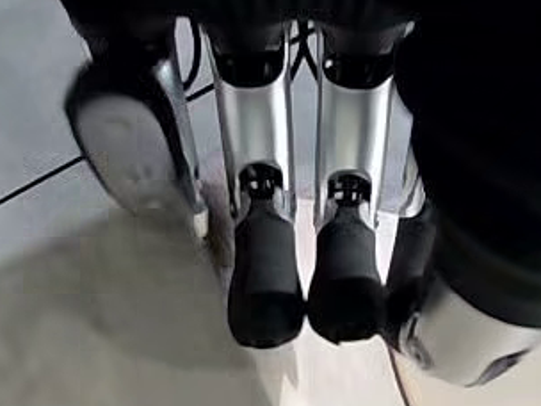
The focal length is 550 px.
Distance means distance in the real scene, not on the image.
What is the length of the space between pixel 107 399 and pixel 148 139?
67 mm

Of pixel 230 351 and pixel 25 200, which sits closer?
pixel 230 351

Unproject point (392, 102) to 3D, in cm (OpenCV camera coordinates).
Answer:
(2.4, -2.0, 11.4)

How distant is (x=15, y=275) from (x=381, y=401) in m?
0.128

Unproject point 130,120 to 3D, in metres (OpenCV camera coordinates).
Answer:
(-0.022, -0.012, 0.094)

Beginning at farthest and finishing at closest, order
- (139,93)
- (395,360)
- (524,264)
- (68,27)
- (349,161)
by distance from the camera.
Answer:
(68,27), (395,360), (349,161), (139,93), (524,264)

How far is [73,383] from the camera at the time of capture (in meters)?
0.132

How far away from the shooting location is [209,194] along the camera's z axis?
135 mm

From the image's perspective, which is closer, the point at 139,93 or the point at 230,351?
the point at 139,93

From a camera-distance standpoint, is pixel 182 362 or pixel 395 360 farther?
pixel 395 360

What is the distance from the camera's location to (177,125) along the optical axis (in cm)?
9.8

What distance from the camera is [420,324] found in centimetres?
9.5

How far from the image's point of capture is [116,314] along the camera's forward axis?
13.0 centimetres

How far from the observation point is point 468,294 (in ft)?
0.246

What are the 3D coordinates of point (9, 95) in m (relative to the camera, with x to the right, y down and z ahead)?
(-0.280, -0.111, 0.662)

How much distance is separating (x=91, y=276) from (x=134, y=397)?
3.0 cm

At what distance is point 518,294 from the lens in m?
0.068

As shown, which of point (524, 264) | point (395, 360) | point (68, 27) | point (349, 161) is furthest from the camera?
point (68, 27)

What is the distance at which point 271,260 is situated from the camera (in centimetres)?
12.3

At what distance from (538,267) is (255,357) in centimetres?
7.4

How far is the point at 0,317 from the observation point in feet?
0.449
